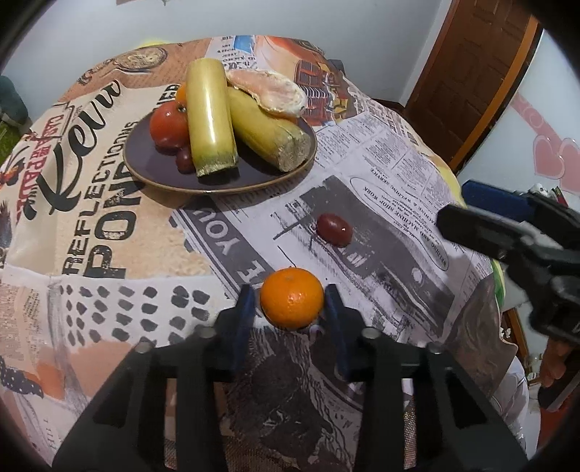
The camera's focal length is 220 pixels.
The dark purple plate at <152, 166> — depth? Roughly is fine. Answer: Around 16 centimetres.
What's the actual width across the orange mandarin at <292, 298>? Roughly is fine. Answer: Around 3 centimetres.
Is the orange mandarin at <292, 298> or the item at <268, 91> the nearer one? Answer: The orange mandarin.
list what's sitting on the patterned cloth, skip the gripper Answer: plate of fruit, round orange fruit, small dark red oval fruit
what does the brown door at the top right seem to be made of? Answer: It looks like wood.
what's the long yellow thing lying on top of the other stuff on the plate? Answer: looks like a banana
